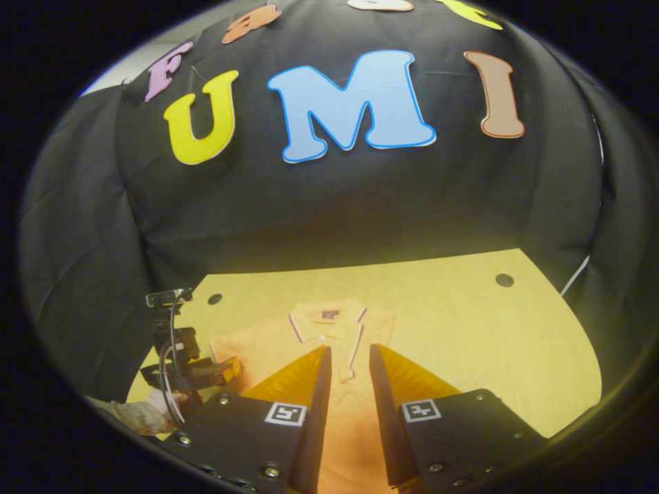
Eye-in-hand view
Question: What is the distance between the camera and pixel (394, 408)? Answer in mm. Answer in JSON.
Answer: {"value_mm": 66}

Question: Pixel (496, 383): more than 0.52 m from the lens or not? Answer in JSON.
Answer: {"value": false}

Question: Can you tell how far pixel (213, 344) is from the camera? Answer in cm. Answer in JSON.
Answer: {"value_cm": 43.5}

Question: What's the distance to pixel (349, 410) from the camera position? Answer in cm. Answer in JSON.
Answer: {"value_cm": 25.4}

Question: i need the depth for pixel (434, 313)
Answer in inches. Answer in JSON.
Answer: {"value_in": 16.8}

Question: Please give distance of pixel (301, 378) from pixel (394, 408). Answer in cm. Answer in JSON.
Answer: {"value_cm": 5.5}

